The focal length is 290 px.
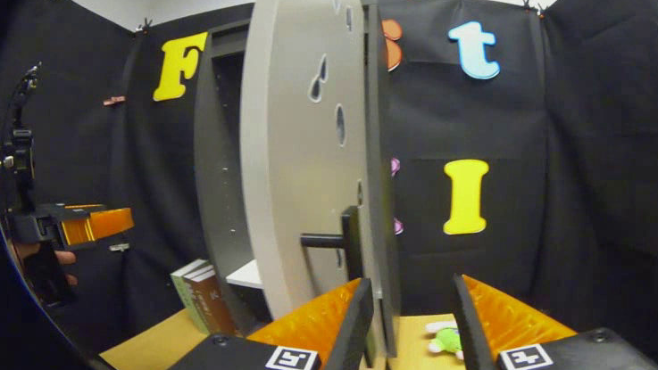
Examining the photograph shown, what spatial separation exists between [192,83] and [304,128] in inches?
43.60

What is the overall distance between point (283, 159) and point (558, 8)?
4.139 feet

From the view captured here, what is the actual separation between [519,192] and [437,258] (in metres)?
0.432

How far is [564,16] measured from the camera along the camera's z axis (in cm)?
61.4

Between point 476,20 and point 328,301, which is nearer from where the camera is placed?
point 328,301

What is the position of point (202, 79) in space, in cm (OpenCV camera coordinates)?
(-29.5, -24.2, 55.1)

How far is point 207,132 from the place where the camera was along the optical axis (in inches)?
23.05

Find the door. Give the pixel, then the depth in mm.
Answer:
(296, 127), 166 mm

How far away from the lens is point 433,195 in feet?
3.167

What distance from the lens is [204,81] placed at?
55.3 centimetres

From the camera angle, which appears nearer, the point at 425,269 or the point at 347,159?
the point at 347,159

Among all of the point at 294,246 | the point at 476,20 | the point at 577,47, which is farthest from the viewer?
the point at 476,20

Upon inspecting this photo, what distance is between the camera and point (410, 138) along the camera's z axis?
949 millimetres

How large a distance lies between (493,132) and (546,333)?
3.372 feet

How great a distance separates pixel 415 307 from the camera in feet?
3.400

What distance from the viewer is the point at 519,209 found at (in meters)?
0.922

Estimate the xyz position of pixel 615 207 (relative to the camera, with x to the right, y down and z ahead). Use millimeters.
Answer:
(792, 112, 508)

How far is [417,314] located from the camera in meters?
1.040
